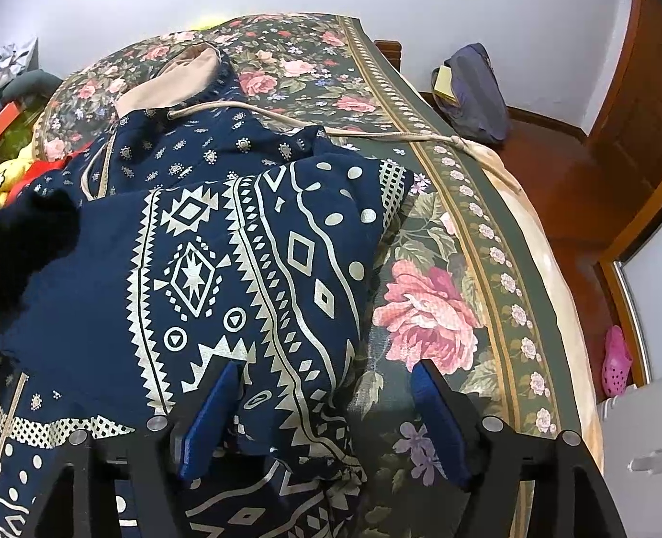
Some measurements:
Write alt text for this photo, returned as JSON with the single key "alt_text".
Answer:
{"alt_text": "A patterned navy hooded garment lying on a bed with a floral cover, with gripper jaws at the bottom of the view"}
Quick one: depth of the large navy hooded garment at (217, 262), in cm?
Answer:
13.6 centimeters
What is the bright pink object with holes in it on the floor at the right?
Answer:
It is a pink clog-style shoe.
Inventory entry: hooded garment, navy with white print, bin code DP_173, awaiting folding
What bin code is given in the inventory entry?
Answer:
Bin code DP_173
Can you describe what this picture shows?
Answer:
A navy garment with white geometric patterns lies on a flower-patterned bed in a room with a reddish-brown floor, seen from above a gripper's two jaws.
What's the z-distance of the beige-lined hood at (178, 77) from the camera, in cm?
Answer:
26.6 centimeters
